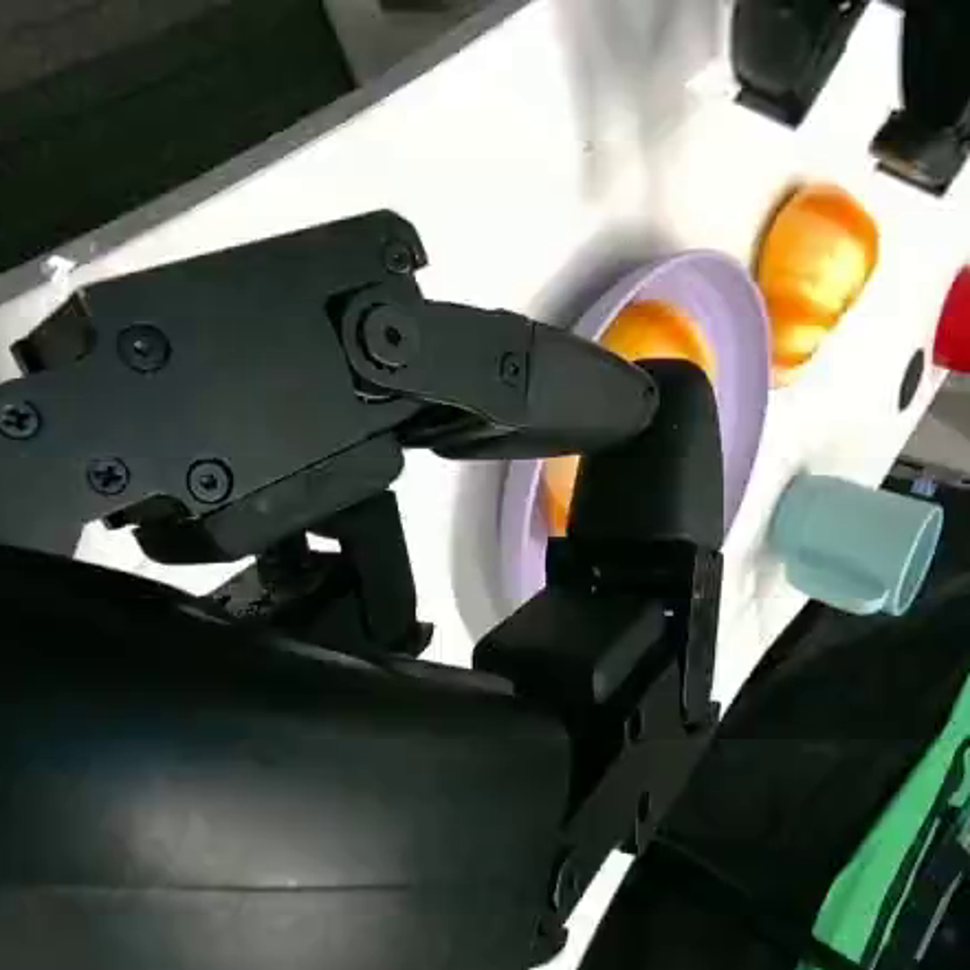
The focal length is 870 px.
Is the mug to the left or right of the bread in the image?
Right

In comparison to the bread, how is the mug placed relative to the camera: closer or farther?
Farther

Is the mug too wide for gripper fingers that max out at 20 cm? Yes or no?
No

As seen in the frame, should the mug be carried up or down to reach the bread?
Up

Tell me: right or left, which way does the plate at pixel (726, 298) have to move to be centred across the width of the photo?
Left

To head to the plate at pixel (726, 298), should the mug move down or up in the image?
Up

